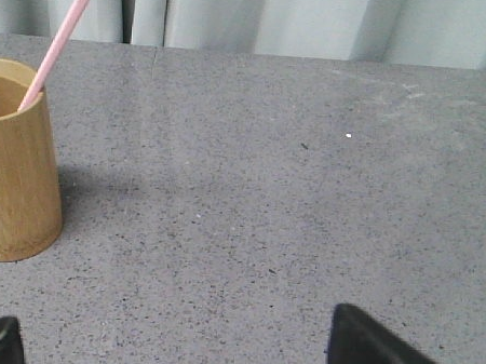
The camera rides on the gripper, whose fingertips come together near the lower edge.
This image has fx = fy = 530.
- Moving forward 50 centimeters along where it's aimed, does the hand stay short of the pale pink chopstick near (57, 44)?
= No.
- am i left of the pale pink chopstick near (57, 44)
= No.
